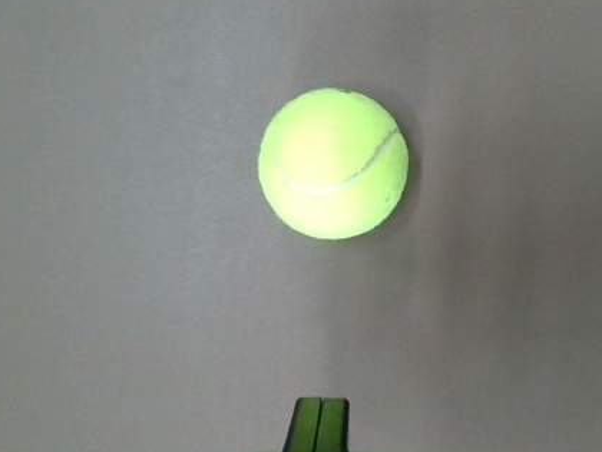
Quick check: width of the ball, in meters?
0.062 meters
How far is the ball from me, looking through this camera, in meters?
0.220 meters
